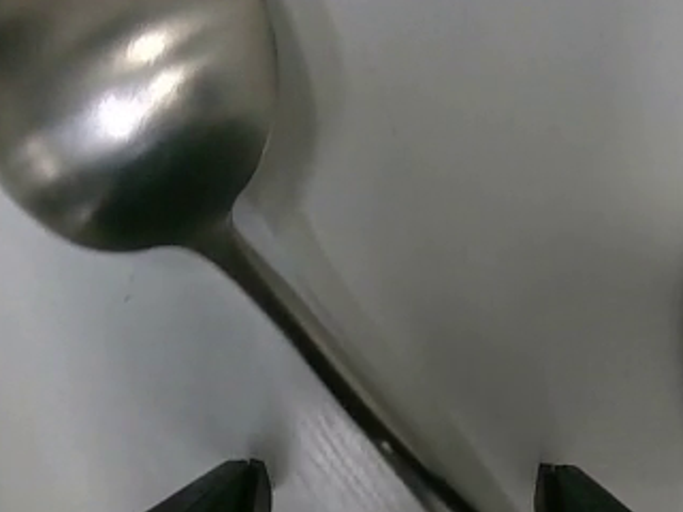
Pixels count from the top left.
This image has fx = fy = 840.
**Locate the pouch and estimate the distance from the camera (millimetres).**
I can't find the pouch in this picture.

